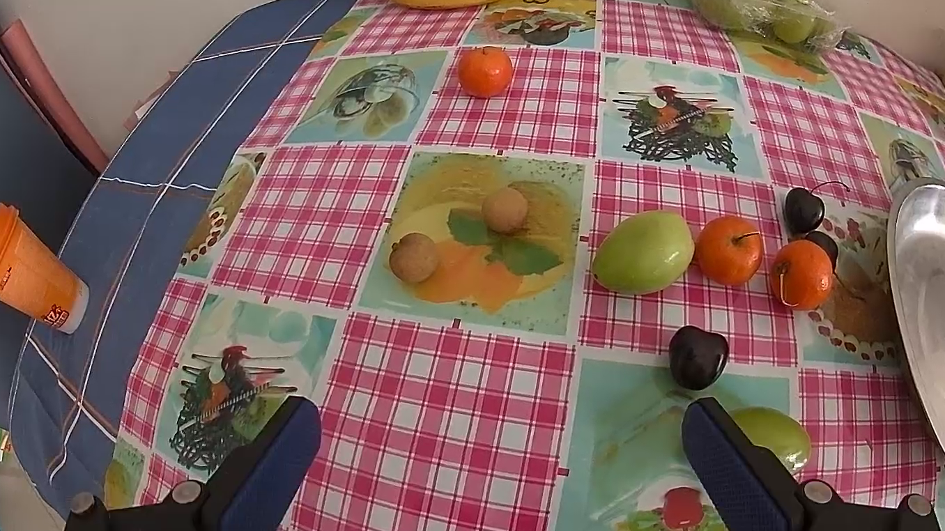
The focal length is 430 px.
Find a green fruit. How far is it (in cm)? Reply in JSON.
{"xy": [646, 254], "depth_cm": 18.9}
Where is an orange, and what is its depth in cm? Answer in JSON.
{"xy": [483, 67], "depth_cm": 27.4}
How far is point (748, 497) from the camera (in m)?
0.068
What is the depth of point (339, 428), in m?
0.194
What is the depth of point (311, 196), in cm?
27.3
